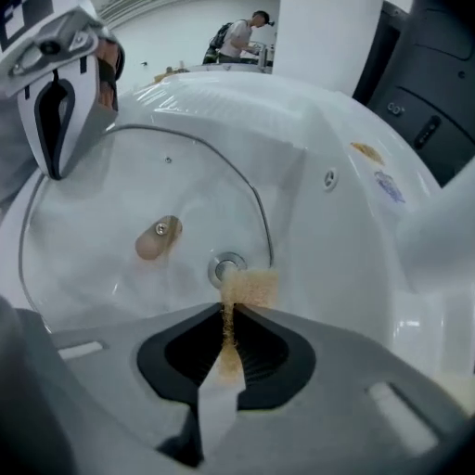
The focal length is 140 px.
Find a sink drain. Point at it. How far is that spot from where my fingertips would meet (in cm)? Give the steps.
Where the fingertips would meet: pixel (222, 299), depth ≈ 10.7 cm
Sink drain: pixel (226, 261), depth ≈ 21.5 cm
Ahead = object depth − fingertip depth = 21.5 − 10.7 = 10.8 cm
Right of the fingertips ≈ 0.0 cm
Down from the fingertips ≈ -1.0 cm
Straight-line distance = √(ahead² + right² + down²) = √(10.8² + 0.0² + (-1.0)²) = 10.8 cm
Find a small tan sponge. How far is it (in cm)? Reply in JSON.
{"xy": [250, 288], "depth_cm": 12.3}
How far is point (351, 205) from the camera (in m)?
0.09
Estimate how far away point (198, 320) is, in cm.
7.7
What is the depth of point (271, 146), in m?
0.20
